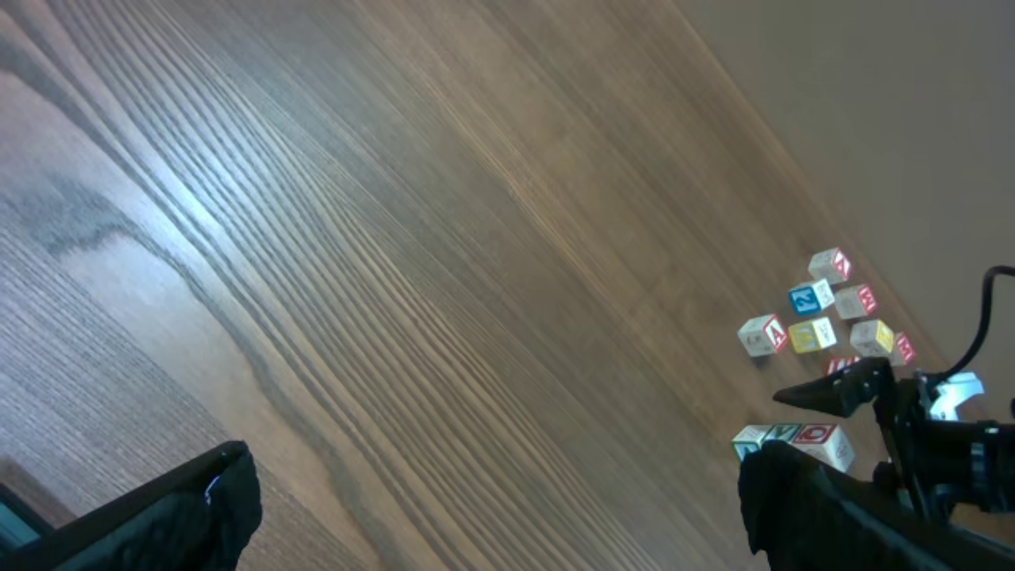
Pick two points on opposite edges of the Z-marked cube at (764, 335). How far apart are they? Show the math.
Actual span ~ 4.1 cm
Opposite edges: (745, 345), (783, 326)
Span in pixels = sqrt((783 - 745)**2 + (345 - 326)**2) = 42 px
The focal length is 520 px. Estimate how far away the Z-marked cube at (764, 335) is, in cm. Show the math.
Distance from the camera = focal length * actual span / span in pixels = 520 * 4.1 / 42 = 50.8 cm
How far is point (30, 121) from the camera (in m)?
0.294
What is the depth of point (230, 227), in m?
0.328
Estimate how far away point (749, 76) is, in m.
0.627
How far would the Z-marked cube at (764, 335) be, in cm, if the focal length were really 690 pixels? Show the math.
Distance from the camera = focal length * actual span / span in pixels = 690 * 4.1 / 42 = 67.4 cm
